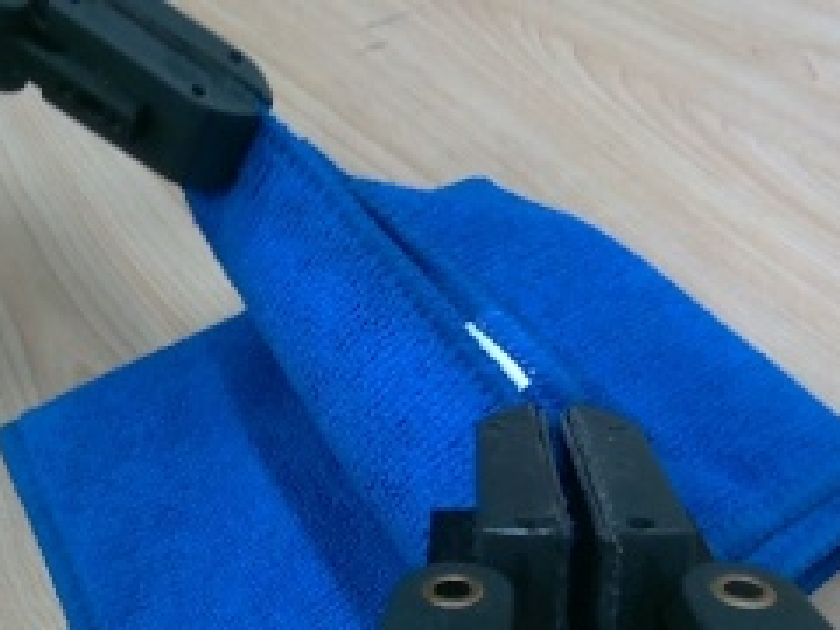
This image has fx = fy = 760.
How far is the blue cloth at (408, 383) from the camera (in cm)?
18.2
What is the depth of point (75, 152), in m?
0.303
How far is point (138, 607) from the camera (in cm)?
15.9
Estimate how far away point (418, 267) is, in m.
0.141
